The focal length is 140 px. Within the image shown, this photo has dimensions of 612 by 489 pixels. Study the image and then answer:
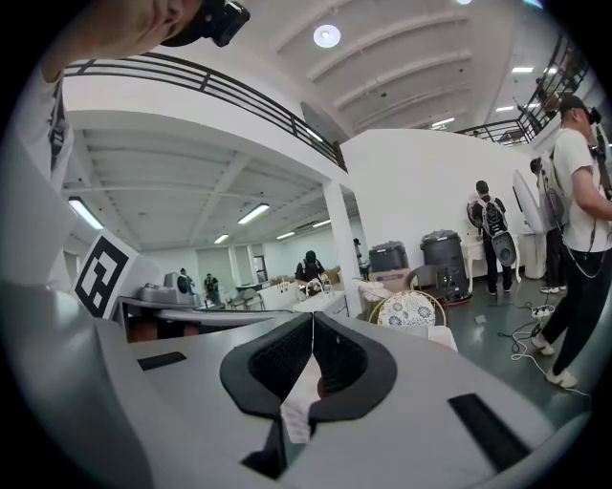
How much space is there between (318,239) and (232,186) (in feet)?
12.649

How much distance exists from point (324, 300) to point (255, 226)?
382.6cm

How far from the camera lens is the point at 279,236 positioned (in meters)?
5.349

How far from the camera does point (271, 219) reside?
4.442 meters

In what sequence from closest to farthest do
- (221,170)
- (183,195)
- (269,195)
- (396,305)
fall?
1. (396,305)
2. (221,170)
3. (183,195)
4. (269,195)

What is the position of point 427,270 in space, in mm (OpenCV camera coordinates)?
(1479, 351, 1512)

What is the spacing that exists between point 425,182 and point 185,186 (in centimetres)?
394.9

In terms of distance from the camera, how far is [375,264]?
2109 mm

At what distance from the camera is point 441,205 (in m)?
1.908

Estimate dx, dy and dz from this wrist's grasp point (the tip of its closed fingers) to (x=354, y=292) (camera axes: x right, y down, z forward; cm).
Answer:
(69.7, 74.0, 206.8)

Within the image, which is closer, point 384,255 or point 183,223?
point 384,255

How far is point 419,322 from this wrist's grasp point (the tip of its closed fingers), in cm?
105.0

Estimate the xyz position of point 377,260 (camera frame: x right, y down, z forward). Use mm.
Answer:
(1016, 265, 2085)

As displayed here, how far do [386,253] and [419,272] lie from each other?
1.755ft

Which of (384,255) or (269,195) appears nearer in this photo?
(384,255)

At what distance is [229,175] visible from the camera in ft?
5.513

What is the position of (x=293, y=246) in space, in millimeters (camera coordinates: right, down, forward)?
(-708, 154, 5700)

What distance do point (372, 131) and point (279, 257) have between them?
5.086 meters

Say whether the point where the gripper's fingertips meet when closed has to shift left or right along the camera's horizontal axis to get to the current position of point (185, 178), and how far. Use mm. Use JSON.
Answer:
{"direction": "left", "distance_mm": 1787}

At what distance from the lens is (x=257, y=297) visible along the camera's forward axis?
3899mm

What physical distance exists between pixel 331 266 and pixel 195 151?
201.40 inches

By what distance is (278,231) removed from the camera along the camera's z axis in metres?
5.361

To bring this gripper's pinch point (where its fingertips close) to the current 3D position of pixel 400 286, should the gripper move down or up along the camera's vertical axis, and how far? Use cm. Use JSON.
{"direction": "down", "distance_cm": 52.3}

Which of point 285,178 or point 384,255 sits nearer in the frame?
point 384,255

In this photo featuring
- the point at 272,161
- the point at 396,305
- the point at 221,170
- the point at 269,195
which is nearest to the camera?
the point at 396,305

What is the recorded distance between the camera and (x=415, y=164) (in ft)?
6.959

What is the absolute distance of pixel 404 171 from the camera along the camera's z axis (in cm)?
226.9
